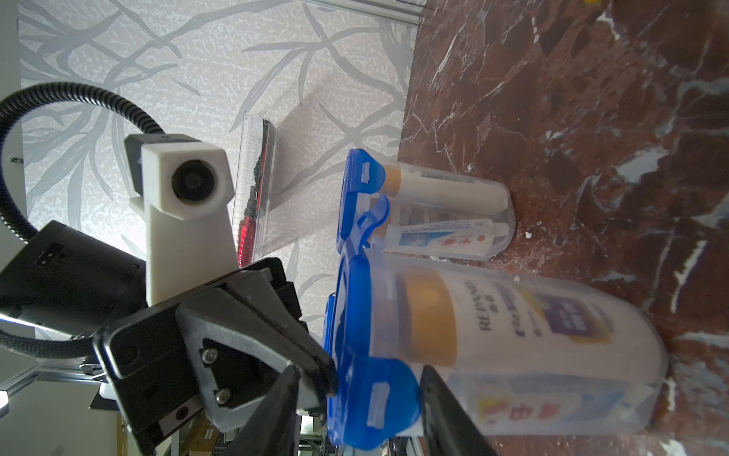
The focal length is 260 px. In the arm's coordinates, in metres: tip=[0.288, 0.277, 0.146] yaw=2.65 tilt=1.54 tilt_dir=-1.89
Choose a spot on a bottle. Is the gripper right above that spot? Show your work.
Bottle: pixel (533, 328)
Going straight down, the gripper lands at: (490, 389)
Error right in the image ≈ 0.016 m
Error up in the image ≈ 0.017 m
Image right, in the arm's axes = (cos(yaw), sin(yaw)) = (cos(2.65), sin(2.65)) = (-0.882, 0.472)
Image up, in the arm's axes = (-sin(yaw), cos(yaw)) = (-0.472, -0.882)
Move = error right × image right + error up × image up = 0.016 × (-0.882, 0.472) + 0.017 × (-0.472, -0.882) = (-0.022, -0.007) m
Goal = tip + move = (0.288, 0.277) + (-0.022, -0.007) = (0.266, 0.270) m
Distance to move = √((-0.022)² + (-0.007)²) = 0.023 m
Lined up (within 0.02 m)? 0.023 ≥ 0.02, so no
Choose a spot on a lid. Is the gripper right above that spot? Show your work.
Lid: pixel (350, 311)
Going straight down, the gripper lands at: (490, 389)
Error right in the image ≈ 0.017 m (measured in the arm's xy plane; from this camera angle, the point appears left of the landing spot)
Error up in the image ≈ 0.013 m
Image right, in the arm's axes = (cos(yaw), sin(yaw)) = (cos(2.65), sin(2.65)) = (-0.882, 0.472)
Image up, in the arm's axes = (-sin(yaw), cos(yaw)) = (-0.472, -0.882)
Move = error right × image right + error up × image up = 0.017 × (-0.882, 0.472) + 0.013 × (-0.472, -0.882) = (-0.021, -0.003) m
Goal = tip + move = (0.288, 0.277) + (-0.021, -0.003) = (0.267, 0.274) m
Distance to move = √((-0.021)² + (-0.003)²) = 0.021 m
Lined up (within 0.02 m)? 0.021 ≥ 0.02, so no
